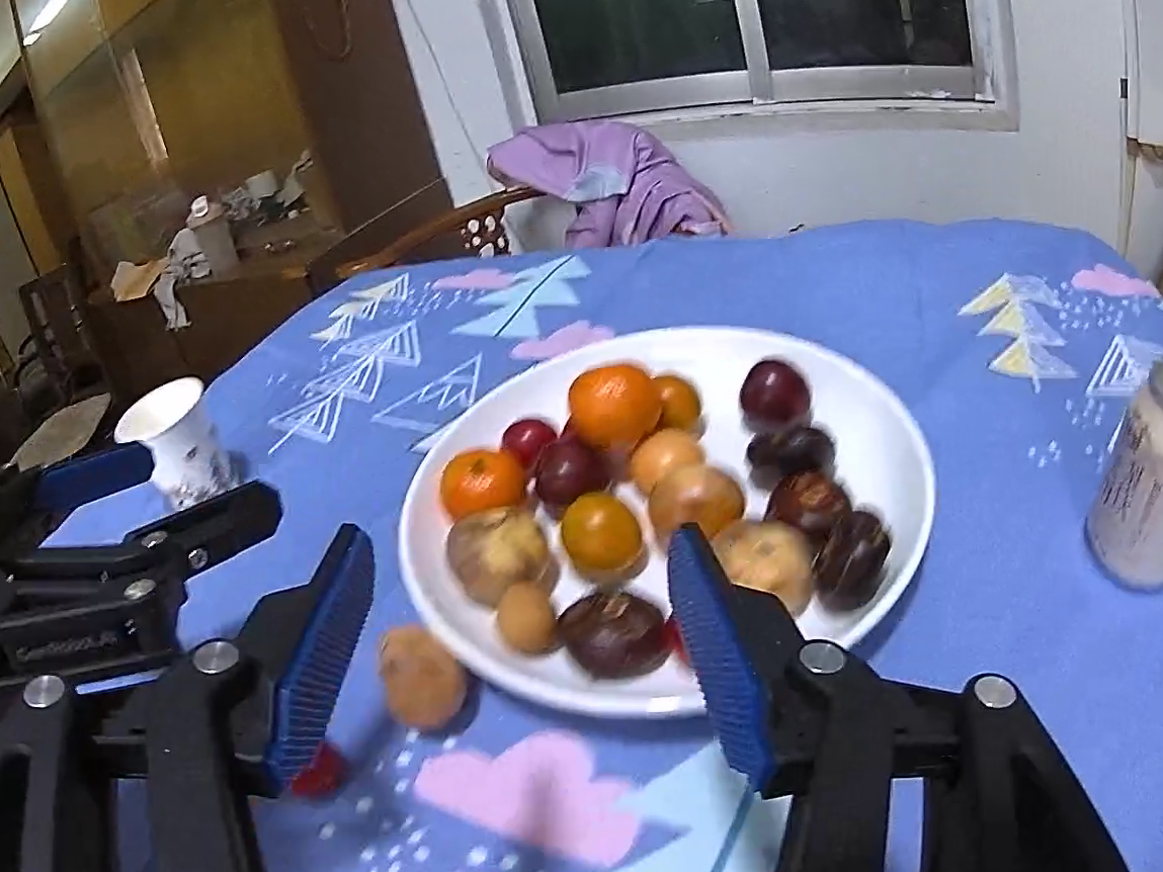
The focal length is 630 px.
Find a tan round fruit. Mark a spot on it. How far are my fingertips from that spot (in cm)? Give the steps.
Where the fingertips would meet: at (528, 550), depth ≈ 12.9 cm
Tan round fruit: at (696, 494), depth ≈ 25.2 cm
Forward = object depth − fingertip depth = 25.2 − 12.9 = 12.3 cm
Right of the fingertips ≈ 7.2 cm
Down from the fingertips ≈ 1.2 cm
Total distance = √(forward² + right² + down²) = √(12.3² + 7.2² + 1.2²) = 14.3 cm
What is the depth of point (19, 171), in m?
2.882
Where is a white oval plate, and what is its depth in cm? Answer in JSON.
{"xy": [882, 457], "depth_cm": 27.0}
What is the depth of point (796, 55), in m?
1.165
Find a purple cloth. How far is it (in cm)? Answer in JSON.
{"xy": [629, 192], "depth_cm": 106.3}
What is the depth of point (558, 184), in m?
1.155
